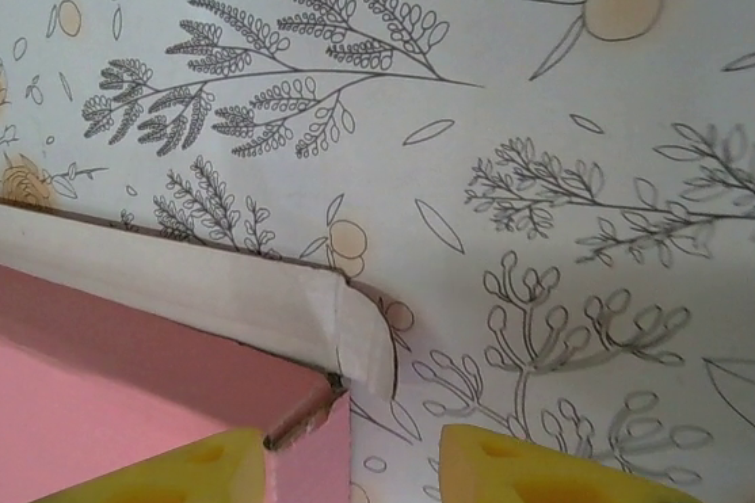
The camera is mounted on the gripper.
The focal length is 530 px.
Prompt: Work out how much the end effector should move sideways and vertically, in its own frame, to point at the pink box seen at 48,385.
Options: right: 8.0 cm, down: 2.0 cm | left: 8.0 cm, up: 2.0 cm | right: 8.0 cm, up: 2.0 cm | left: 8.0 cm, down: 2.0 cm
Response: left: 8.0 cm, down: 2.0 cm

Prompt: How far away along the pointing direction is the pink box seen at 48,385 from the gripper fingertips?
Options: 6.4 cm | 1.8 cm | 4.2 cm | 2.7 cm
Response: 4.2 cm

